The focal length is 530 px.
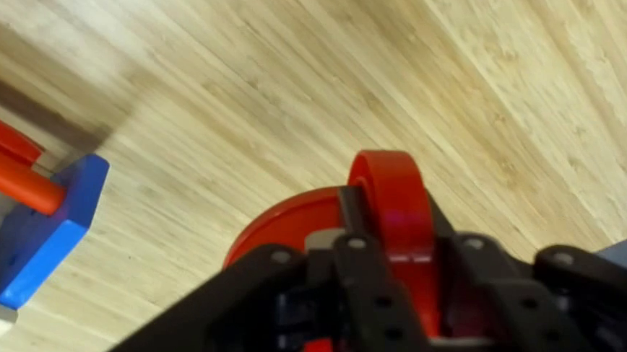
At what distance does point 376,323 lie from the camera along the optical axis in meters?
0.093

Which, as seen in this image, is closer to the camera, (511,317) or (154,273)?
(511,317)

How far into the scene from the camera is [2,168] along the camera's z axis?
293 millimetres

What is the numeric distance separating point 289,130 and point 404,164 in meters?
0.217

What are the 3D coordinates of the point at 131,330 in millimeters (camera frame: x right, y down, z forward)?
(-192, 163, 558)

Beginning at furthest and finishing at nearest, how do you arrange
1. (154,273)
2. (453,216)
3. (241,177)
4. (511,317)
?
(154,273) > (453,216) > (241,177) > (511,317)

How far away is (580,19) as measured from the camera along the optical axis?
1.032 ft

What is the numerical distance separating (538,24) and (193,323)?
29.2cm

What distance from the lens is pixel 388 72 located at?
1.104 ft

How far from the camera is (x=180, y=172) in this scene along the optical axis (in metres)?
0.392

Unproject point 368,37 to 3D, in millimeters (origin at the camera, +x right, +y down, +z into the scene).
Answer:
(33, -83, 317)

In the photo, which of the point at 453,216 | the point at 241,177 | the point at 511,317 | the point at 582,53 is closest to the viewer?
the point at 511,317

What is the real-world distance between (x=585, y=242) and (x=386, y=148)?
8.89 inches

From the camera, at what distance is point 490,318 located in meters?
0.101

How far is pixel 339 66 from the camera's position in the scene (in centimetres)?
33.0

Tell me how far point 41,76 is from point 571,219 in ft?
1.382

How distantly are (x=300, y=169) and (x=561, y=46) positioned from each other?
19.1cm

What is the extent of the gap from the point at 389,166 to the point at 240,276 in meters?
0.062

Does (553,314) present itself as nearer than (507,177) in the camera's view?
Yes

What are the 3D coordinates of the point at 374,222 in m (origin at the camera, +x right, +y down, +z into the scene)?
(0.016, 0.013, 0.146)

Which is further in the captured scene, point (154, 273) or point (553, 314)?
point (154, 273)

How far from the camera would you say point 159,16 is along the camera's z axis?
0.977 ft

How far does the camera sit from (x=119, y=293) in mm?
507
